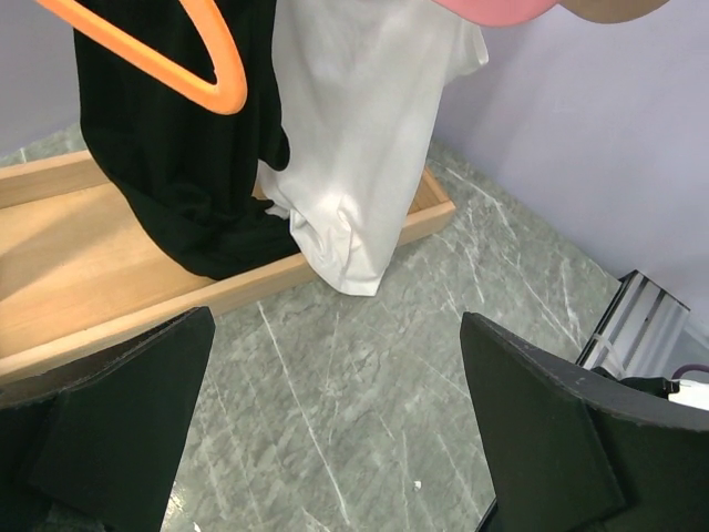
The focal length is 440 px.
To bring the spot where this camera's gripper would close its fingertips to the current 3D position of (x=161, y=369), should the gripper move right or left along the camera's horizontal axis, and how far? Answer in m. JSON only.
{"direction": "left", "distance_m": 0.043}

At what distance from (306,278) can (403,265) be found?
0.446ft

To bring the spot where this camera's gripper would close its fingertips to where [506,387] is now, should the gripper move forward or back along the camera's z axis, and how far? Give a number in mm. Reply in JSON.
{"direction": "back", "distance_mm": 44}

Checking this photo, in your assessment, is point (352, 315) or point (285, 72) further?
point (352, 315)

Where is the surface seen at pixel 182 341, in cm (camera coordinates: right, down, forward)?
(-4.9, 2.1, 12.3)

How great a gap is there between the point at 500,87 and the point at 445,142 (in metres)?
0.134

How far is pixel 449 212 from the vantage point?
57.6cm

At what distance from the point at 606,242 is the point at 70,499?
0.736 metres

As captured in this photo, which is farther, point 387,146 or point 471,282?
point 471,282

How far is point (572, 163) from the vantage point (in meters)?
0.619

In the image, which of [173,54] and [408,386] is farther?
[408,386]

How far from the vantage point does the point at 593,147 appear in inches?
23.13

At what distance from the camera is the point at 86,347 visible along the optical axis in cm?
41.4

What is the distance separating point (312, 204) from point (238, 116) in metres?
0.181

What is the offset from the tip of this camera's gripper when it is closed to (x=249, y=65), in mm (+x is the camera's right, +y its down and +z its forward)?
(-67, -161, 154)

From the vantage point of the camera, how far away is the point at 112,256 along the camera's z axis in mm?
502

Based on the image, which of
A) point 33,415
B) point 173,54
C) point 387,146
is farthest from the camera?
point 387,146

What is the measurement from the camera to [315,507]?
1.401 feet

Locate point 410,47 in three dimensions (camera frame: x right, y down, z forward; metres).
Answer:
(0.045, -0.173, 0.336)

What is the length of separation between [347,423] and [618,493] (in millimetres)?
432

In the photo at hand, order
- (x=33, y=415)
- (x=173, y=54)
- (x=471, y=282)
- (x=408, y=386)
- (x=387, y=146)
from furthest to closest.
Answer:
(x=471, y=282) → (x=408, y=386) → (x=387, y=146) → (x=173, y=54) → (x=33, y=415)

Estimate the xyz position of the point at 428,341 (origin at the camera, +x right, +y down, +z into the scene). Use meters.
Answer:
(0.093, 0.090, 0.535)

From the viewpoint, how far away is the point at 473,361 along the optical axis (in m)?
0.136

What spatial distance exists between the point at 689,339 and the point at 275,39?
26.56 inches

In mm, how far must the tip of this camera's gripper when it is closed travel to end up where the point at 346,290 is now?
383

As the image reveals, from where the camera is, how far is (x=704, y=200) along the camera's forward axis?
538mm

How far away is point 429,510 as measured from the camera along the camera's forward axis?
445 millimetres
